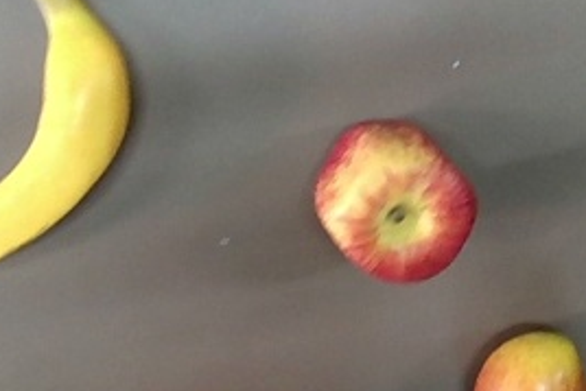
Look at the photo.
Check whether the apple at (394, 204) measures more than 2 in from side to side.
Yes

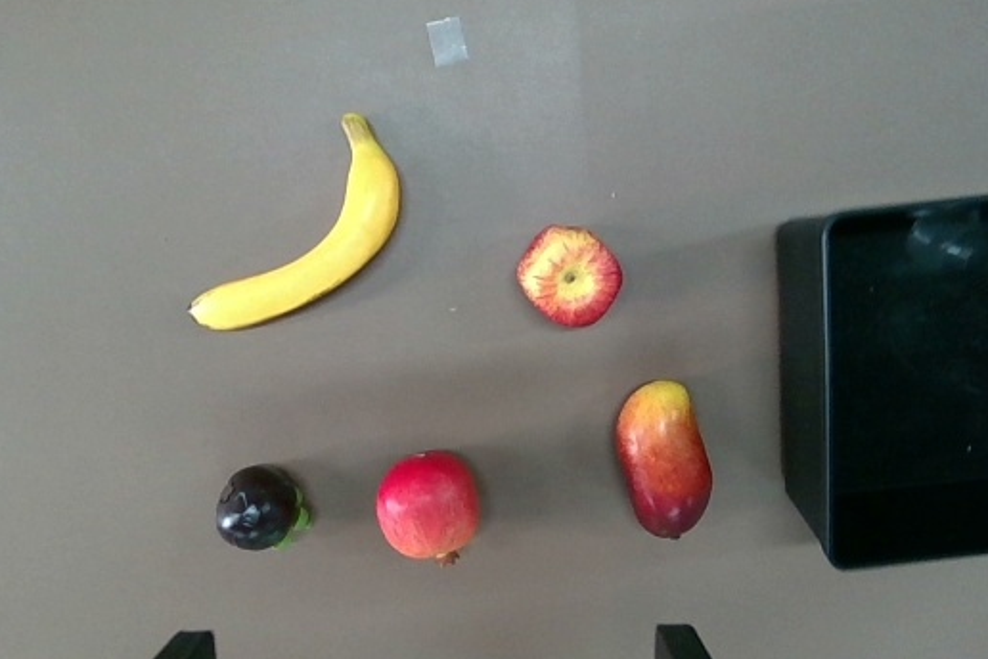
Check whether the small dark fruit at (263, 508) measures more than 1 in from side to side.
Yes

